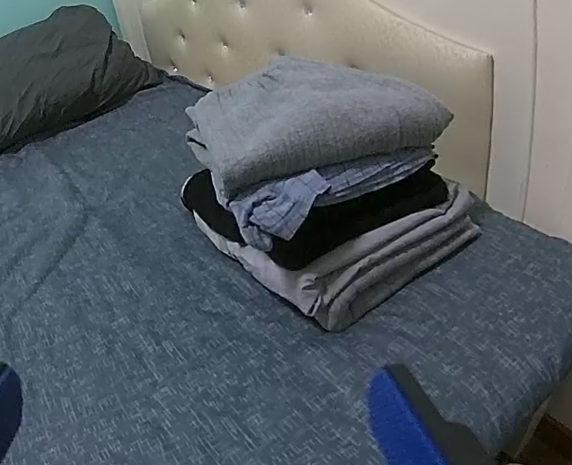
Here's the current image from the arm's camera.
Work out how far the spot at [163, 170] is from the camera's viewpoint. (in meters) Roughly 0.973 m
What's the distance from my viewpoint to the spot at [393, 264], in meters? Roughly 0.573 m
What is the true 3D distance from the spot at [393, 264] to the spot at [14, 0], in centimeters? Roughly 136.1 cm
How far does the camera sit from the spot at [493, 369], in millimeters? Roughly 485 mm
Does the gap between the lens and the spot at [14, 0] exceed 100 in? No
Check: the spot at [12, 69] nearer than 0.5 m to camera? No
